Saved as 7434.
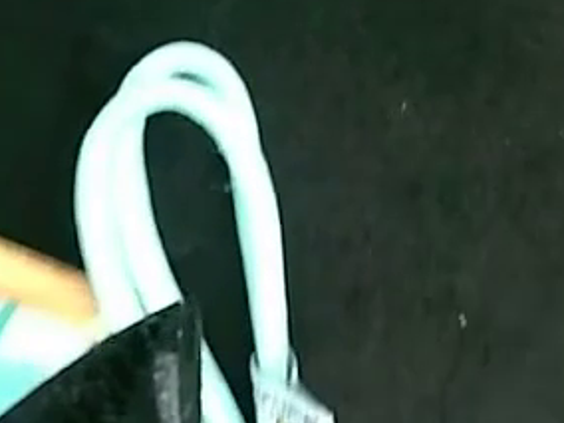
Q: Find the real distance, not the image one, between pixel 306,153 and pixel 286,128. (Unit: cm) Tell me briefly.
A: Around 0.6 cm.
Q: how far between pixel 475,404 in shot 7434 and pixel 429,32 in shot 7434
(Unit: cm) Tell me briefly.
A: About 7.8 cm.
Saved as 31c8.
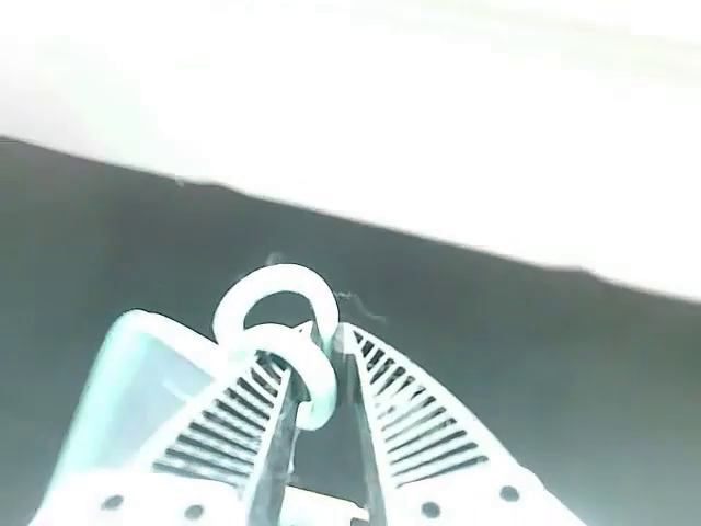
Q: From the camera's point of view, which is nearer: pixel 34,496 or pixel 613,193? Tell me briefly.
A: Pixel 34,496 is nearer the lens.
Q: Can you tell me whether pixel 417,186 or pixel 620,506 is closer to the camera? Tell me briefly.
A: Pretty sure it's pixel 620,506.
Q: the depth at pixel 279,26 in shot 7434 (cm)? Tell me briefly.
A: 16.6 cm from the camera.
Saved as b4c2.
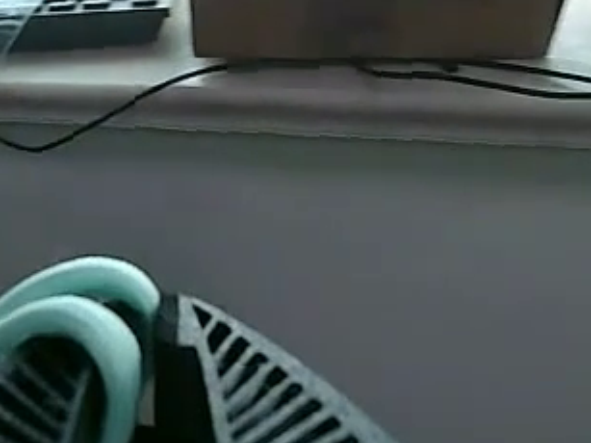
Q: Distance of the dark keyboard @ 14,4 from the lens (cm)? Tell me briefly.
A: 47.7 cm from the camera.
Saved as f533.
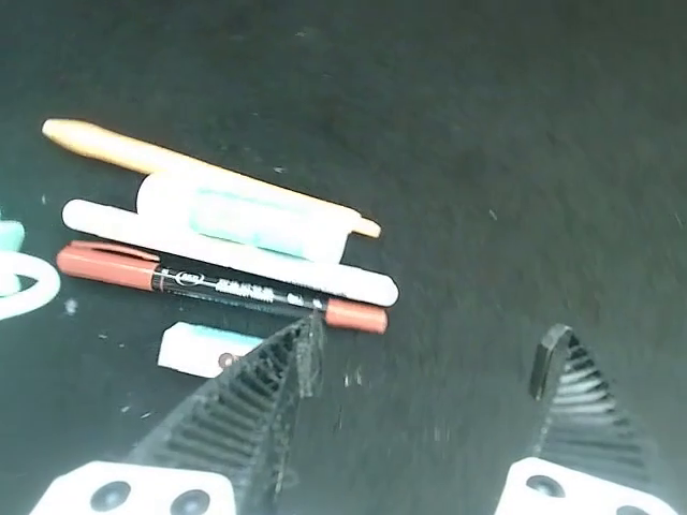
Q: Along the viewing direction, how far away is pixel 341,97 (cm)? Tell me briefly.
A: I'd estimate 23.1 cm.
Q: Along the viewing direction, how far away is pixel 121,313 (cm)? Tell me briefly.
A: Around 23.0 cm.
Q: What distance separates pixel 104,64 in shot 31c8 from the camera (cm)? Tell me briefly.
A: Roughly 47.3 cm from the viewpoint.
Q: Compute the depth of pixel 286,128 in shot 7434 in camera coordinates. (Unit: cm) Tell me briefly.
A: 17.2 cm.
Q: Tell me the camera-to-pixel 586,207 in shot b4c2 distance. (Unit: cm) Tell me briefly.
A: About 45.3 cm.
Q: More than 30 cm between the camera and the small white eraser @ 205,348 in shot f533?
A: no
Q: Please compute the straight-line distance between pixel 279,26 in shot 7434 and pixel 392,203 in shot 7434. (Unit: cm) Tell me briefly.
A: Around 4.1 cm, point to point.
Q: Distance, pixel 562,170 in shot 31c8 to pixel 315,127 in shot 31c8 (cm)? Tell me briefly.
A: I'd say 22.1 cm.
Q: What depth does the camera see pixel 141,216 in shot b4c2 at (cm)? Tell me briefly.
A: 50.5 cm, roughly.
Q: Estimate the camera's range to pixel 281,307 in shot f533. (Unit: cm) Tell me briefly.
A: That's 22.0 cm.
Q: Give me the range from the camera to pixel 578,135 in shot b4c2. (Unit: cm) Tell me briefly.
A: The camera is 42.7 cm from pixel 578,135 in shot b4c2.
